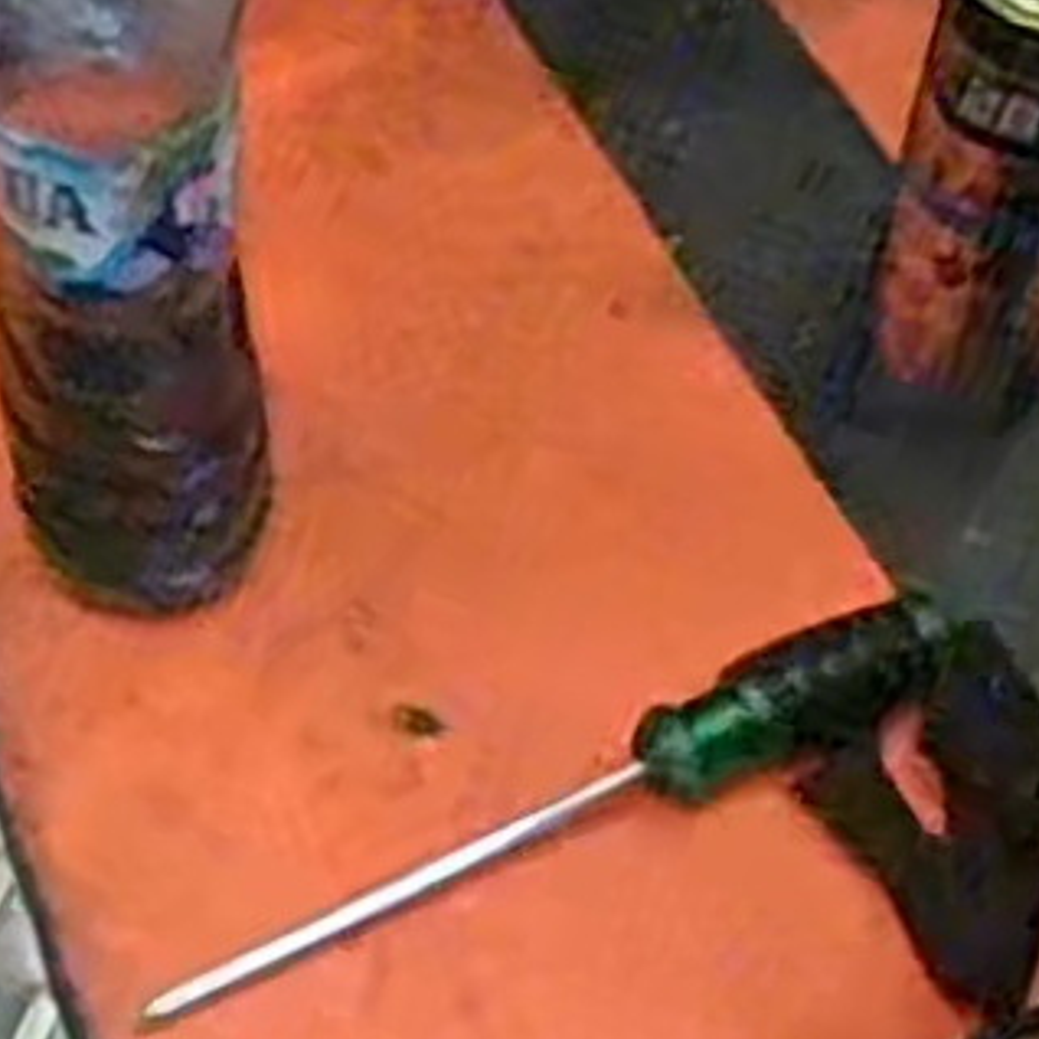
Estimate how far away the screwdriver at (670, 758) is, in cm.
66.8
